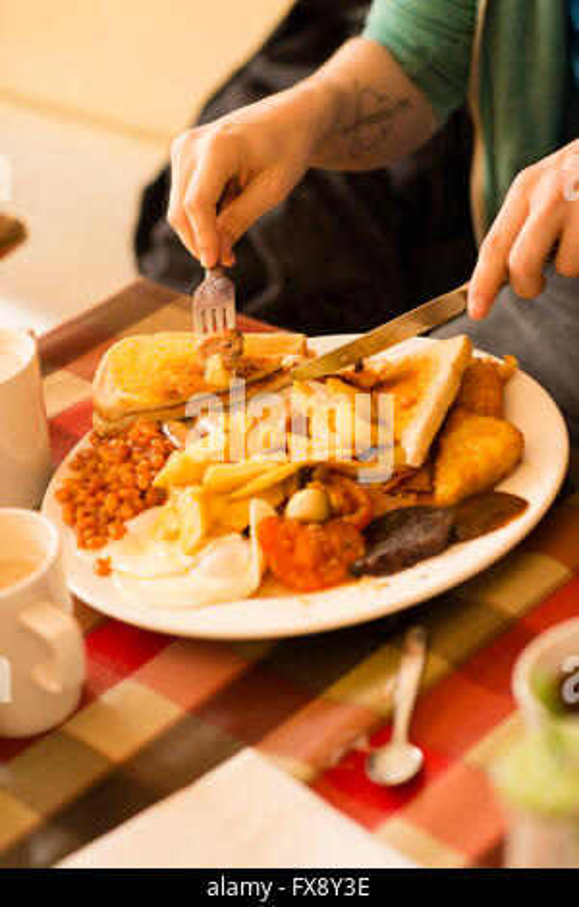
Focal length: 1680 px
The vector from the white plate at 363,591 to the buttered toast at 180,375 has a length of 25.9 cm.
The range from the camera to the napkin is 76.9 cm.
The camera is separated from the white plate at 363,591 by 87.4 cm.
The estimated distance from the fried egg at 188,572 to the full english breakfast plate at 309,500 is 7.5 cm.
